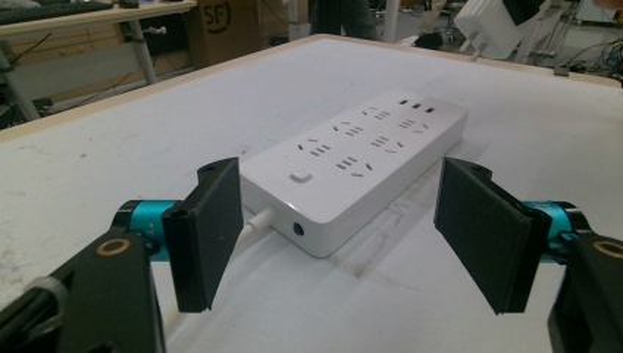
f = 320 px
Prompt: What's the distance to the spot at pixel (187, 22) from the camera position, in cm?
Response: 236.5

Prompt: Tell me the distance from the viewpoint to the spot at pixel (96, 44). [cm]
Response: 184.0

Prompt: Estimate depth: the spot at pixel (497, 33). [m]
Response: 0.228

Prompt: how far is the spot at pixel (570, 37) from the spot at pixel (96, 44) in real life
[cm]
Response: 375.0

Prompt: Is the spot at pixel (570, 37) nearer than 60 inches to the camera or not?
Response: no

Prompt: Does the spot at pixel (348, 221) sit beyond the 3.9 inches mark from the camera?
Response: yes

